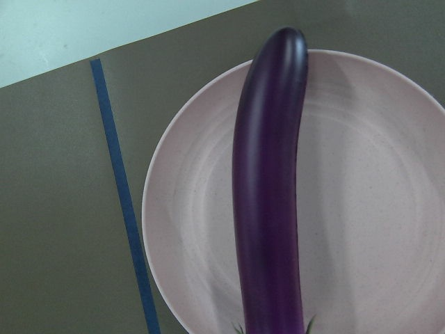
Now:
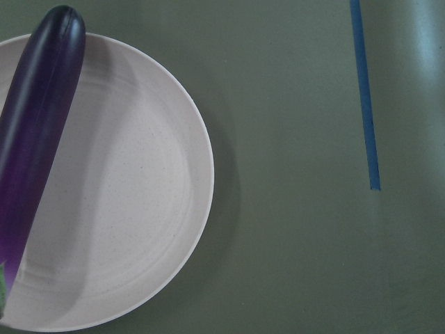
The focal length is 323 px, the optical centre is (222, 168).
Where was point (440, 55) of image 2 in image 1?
out of view
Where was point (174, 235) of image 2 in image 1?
[430, 260]
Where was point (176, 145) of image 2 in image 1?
[408, 153]
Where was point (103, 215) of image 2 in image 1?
[340, 248]
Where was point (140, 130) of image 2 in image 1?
[360, 144]
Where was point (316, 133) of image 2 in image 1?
out of view
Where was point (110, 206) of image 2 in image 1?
[346, 237]
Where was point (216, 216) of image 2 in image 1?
out of view
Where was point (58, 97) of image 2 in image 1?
[290, 131]
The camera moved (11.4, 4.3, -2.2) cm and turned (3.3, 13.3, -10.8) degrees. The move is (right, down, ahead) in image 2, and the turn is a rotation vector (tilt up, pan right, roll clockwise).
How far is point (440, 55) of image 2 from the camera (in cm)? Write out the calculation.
In image 1: out of view, so can't triangulate
Depth ≈ 32.8 cm
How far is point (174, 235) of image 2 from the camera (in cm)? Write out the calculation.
In image 1: (430, 260)
Lens distortion: small
With the camera's turn undone = (430, 260) rotated by (-3.3, -13.3, 10.8) degrees = (320, 297)
Parallax in x = 320 - 174 = 146 px
Pixels from centre = 320 - 222 = 98 px
Depth = (focal length · move right - pixels from centre · move ahead) / parallax = (323 · 11.4 - 98 · (-2.2)) / 146 = (3682.2 - (-215.6)) / 146 = 3897.8 / 146 = 26.7 cm
